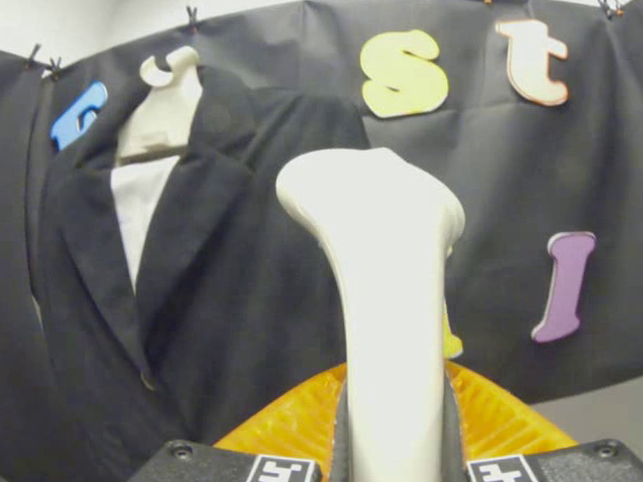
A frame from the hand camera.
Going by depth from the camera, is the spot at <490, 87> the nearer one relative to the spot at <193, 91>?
no
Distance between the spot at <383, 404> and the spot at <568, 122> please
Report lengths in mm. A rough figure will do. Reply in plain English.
From the spot at <383, 404> to the spot at <568, 122> it is 866 millimetres.
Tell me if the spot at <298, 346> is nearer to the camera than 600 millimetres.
yes
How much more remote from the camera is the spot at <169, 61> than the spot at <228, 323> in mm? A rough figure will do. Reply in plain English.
How much farther the spot at <169, 61> is than the spot at <228, 323> from the camera: 59 millimetres.
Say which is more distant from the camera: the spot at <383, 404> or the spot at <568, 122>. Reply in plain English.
Comparing how far the spot at <383, 404> and the spot at <568, 122> are from the camera, the farther is the spot at <568, 122>.
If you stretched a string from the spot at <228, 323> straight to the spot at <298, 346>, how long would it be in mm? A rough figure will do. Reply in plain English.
The spot at <298, 346> lies at a distance from the spot at <228, 323> of about 62 millimetres.
